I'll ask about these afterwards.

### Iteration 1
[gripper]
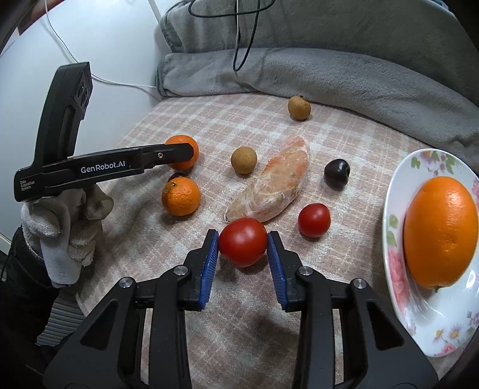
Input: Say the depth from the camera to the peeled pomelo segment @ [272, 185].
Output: About 5.3 inches from the camera.
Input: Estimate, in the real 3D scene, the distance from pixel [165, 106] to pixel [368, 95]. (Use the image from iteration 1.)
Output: The distance is about 14.3 inches.

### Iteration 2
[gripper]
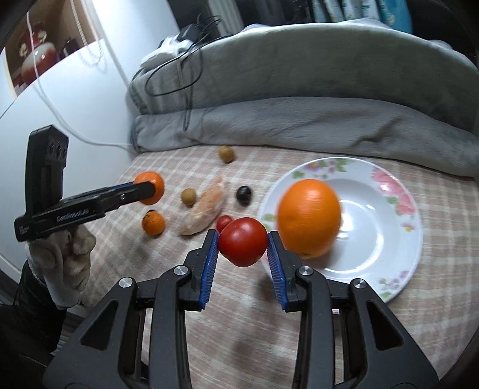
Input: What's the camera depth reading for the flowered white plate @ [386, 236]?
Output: 5.6 inches.
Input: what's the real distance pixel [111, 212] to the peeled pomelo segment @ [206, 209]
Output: Looks like 10.3 inches.
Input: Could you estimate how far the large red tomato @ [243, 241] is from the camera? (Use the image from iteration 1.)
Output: It's about 4.2 inches away.

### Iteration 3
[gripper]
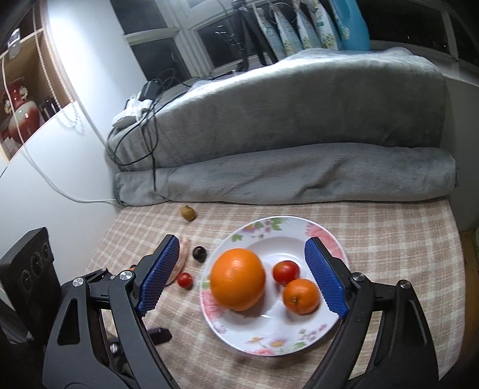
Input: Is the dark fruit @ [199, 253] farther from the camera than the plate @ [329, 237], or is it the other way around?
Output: That's the dark fruit.
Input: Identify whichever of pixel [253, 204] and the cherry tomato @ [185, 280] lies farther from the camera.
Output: That's pixel [253, 204].
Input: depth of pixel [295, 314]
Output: Estimated at 6.5 inches.
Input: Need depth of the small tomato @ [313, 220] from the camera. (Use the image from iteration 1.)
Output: Roughly 4.6 inches.
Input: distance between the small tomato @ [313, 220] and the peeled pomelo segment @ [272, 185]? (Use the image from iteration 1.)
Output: I get 1.5 inches.
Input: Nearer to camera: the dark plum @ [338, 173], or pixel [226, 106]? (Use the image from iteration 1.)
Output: the dark plum @ [338, 173]
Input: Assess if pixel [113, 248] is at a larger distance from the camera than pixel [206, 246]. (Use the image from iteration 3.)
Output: Yep
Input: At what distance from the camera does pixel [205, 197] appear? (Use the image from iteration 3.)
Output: The depth is 14.3 inches.
